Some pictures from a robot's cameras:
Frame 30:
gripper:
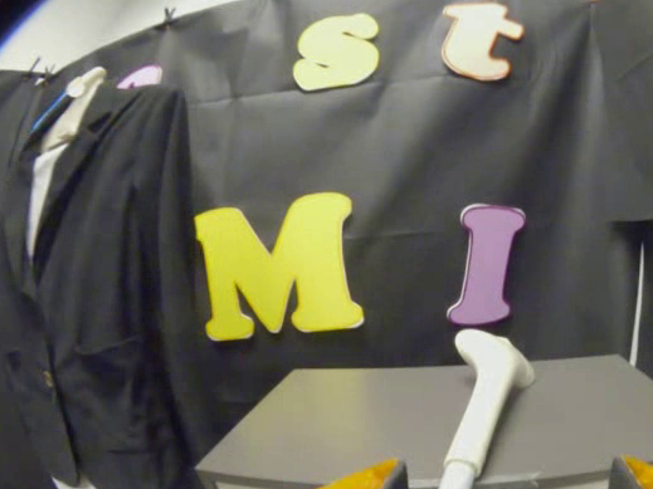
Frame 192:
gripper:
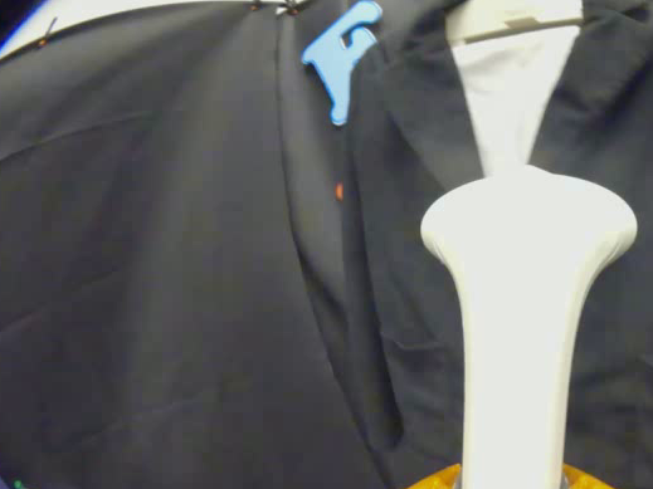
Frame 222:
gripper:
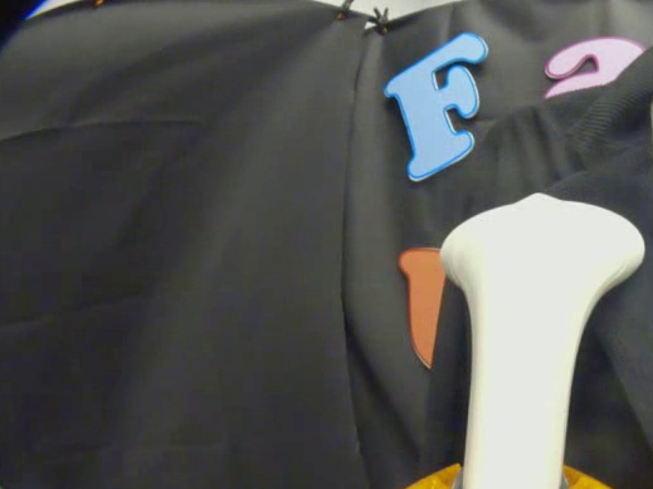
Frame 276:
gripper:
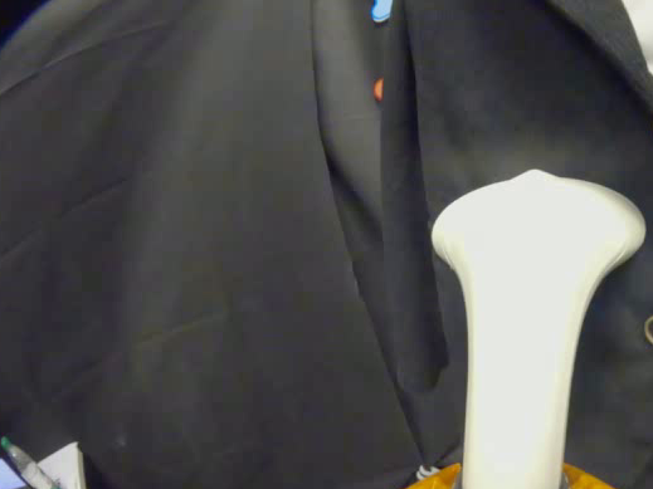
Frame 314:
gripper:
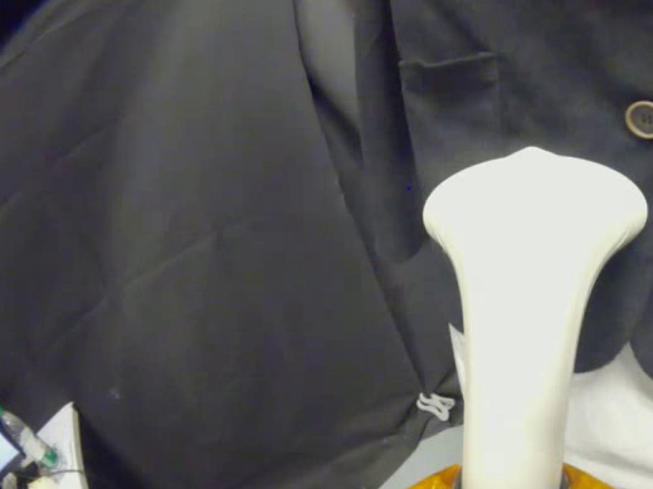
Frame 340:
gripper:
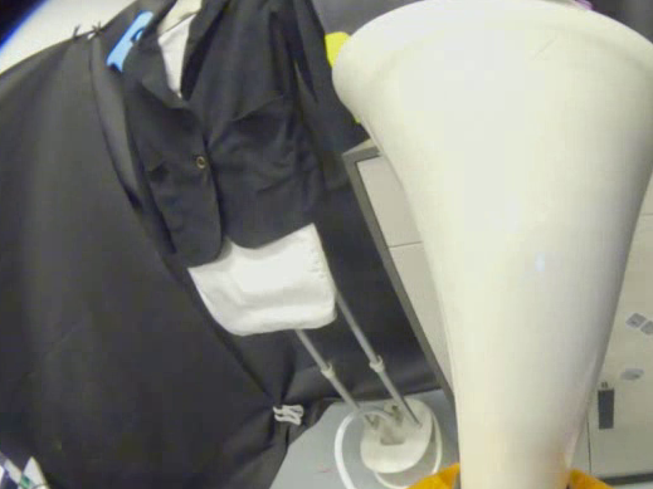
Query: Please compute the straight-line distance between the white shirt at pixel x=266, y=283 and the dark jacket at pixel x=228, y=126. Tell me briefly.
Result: I'd say 32.3 cm.
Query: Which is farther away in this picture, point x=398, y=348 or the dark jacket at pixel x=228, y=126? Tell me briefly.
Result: Point x=398, y=348 is more distant.
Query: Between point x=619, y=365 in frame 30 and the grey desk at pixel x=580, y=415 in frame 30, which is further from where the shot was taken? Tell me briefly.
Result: Point x=619, y=365 in frame 30 is further.
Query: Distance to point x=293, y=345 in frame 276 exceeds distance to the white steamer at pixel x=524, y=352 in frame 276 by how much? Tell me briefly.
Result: Estimated 82.1 cm.
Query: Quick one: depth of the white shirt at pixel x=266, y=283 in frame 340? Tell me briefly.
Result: The depth is 73.8 cm.
